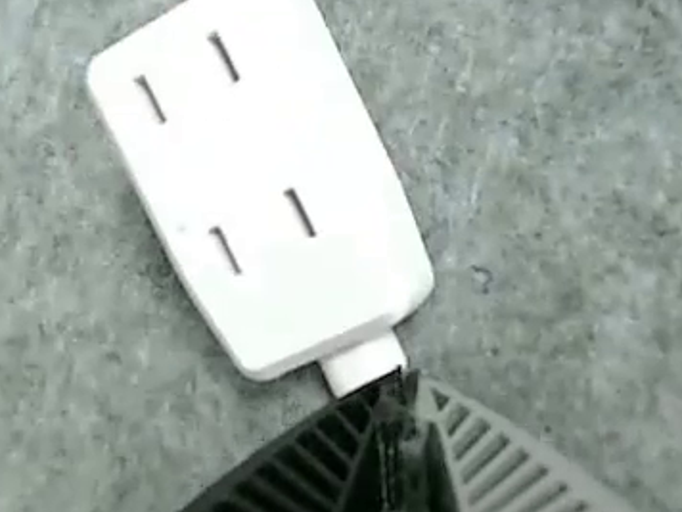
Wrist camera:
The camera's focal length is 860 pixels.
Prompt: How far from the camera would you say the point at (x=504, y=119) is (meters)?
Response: 0.117

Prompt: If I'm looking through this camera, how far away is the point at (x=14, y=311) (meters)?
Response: 0.153

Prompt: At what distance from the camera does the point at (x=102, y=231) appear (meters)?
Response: 0.146

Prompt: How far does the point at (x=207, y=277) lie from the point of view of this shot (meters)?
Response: 0.120

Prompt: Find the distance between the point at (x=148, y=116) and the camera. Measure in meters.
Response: 0.120

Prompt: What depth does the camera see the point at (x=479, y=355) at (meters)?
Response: 0.115

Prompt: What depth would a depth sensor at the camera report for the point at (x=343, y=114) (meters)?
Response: 0.115

